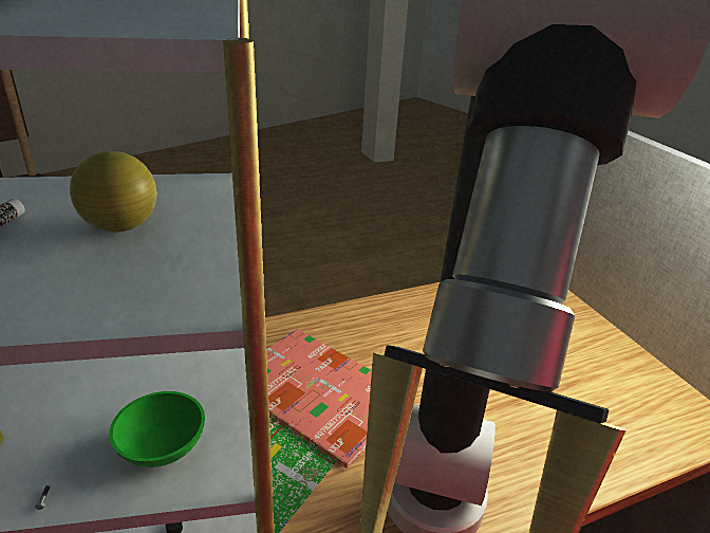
Question: Is the gap between the camera and pixel 246,351 smaller than 15 cm?
Answer: no

Question: How far away from the viewer does pixel 465,166 sit?
Answer: 50.5 cm

Question: Which one is closer up, the bowl near 157,428 or the ball near 113,191?
Answer: the ball

Question: Which is farther from the spot the photo was taken from, pixel 453,476 or pixel 556,428?
Answer: pixel 453,476

Question: For the log: distance between pixel 180,333 and the bowl near 157,428?
Answer: 20.4 cm

Question: Compared with pixel 334,256, is pixel 180,333 farther from the camera?
Answer: no

